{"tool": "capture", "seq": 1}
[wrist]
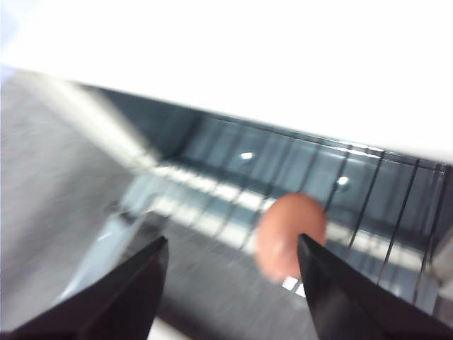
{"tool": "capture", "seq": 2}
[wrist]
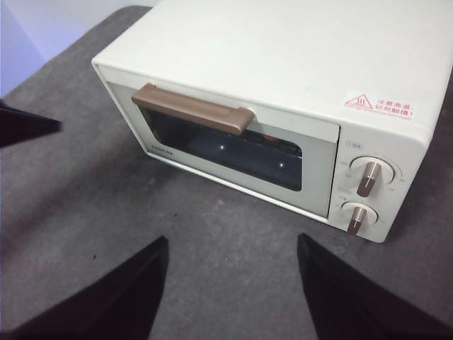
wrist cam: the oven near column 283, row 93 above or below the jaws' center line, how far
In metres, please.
up 0.032
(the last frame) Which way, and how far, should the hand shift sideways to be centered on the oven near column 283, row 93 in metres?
right 0.045
